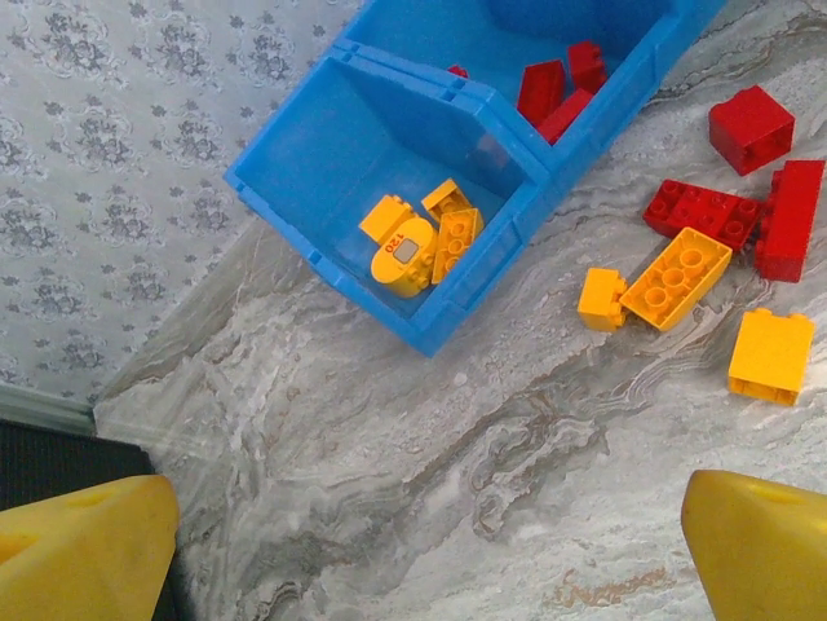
After spinning the image a full circle, would the yellow block @ 772,357 lie right or left of centre?
Answer:
right
If a bug swapped left and right in a detector, which object would it wrongly call the right one, the yellow block @ 772,357 or the small yellow brick @ 602,298?
Answer:
the small yellow brick
